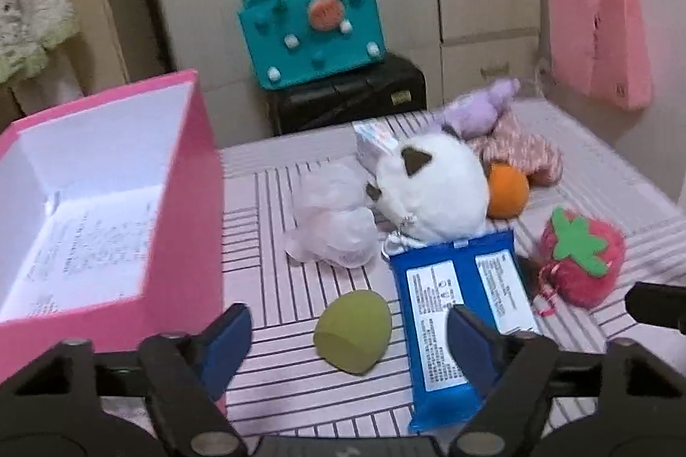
To turn away from the orange ball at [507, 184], should the wrist camera pan left or right? left
Suppose the blue wipes pack slid a tiny bit right within the picture. Would its on-screen distance from the green sponge grow? yes
After swapping the blue wipes pack with the green sponge, is the blue wipes pack on the right or left side of the green sponge, as seen by the camera? left
